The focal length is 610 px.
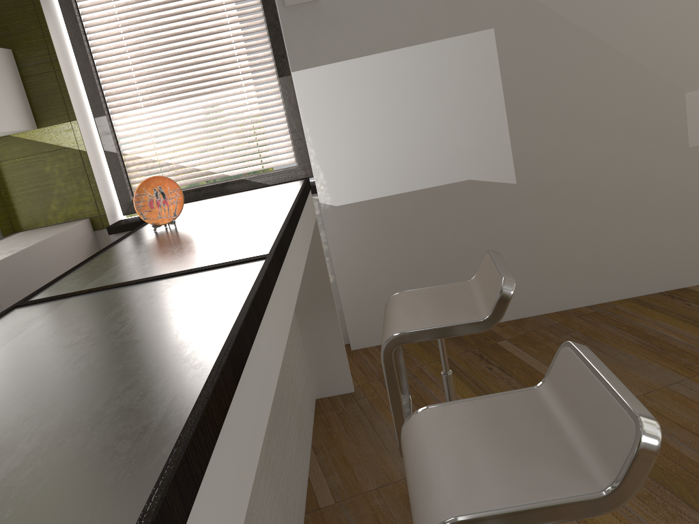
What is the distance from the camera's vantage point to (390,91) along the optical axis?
3273 mm

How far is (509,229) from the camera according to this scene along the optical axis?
3480 millimetres

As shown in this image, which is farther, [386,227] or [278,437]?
[386,227]

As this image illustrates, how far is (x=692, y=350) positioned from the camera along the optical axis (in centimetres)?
287

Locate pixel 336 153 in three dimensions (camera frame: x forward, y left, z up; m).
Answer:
(3.36, 0.07, 0.60)

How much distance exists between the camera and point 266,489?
179 centimetres

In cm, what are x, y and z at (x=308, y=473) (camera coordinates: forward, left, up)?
(253, 17, -89)

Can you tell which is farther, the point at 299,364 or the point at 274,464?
the point at 299,364

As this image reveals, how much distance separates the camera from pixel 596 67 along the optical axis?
3249mm

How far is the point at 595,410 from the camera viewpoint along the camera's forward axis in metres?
1.14

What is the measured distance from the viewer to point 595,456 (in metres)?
1.09

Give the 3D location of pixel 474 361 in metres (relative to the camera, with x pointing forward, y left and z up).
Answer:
(3.21, -0.66, -0.53)

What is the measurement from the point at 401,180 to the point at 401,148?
178mm

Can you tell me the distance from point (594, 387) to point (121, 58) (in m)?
3.28

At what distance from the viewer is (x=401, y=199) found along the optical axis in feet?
11.2

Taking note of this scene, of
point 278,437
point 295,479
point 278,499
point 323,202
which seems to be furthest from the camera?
point 323,202

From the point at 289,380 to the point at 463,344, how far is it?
4.22ft

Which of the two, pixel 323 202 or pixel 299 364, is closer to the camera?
pixel 299 364

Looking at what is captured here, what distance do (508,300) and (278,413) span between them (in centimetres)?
92

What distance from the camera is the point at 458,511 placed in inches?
41.2

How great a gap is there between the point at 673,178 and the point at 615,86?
630 mm

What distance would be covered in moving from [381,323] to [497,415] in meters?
2.31

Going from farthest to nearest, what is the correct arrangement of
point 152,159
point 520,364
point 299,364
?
point 152,159 → point 520,364 → point 299,364
